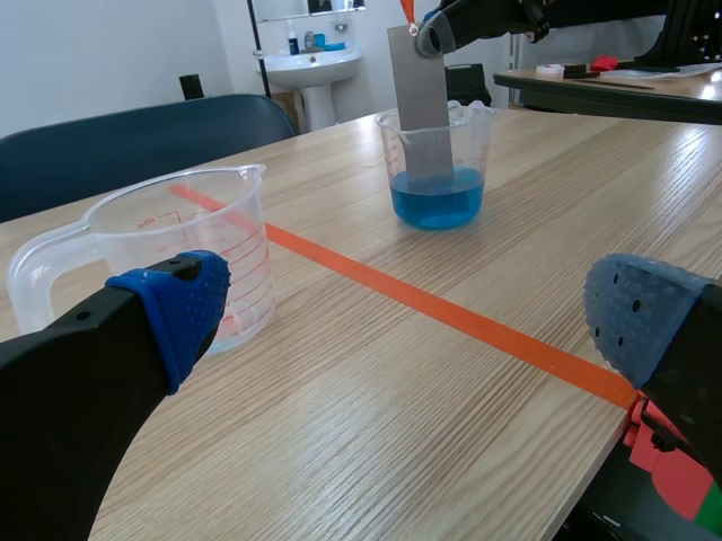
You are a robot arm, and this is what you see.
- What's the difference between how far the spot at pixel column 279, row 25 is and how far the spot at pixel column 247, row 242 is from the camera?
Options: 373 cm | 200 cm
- 200 cm
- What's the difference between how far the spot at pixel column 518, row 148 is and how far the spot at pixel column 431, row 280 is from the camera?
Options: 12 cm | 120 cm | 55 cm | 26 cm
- 26 cm
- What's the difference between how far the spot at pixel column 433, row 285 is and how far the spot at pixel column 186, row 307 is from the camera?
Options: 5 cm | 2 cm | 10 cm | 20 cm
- 20 cm
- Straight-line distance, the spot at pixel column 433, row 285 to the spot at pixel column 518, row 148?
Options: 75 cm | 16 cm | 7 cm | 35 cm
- 35 cm
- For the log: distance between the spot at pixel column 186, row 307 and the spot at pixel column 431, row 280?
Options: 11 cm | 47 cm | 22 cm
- 22 cm
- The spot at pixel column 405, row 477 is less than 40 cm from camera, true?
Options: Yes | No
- Yes
